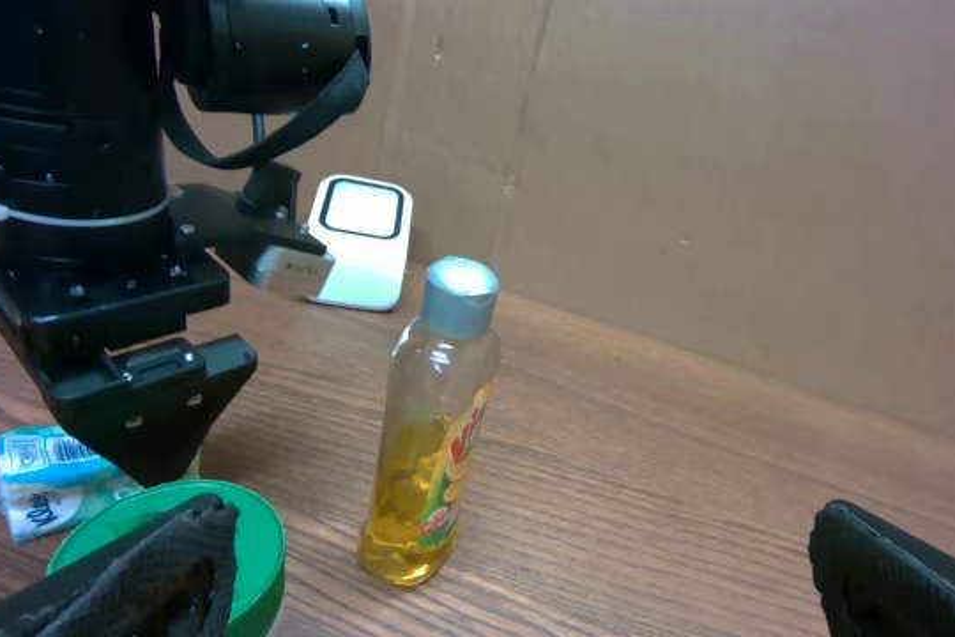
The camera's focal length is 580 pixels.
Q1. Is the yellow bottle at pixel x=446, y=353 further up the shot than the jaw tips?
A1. Yes.

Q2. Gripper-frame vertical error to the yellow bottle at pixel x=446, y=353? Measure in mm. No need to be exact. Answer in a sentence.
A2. You'd move 43 mm down.

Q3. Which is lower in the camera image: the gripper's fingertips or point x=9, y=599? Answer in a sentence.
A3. Point x=9, y=599 is lower in the camera image.

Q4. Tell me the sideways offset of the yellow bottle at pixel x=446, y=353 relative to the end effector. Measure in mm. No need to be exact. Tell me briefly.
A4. Close to 39 mm to the left.

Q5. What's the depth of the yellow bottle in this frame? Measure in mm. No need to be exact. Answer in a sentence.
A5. I'd estimate 241 mm.

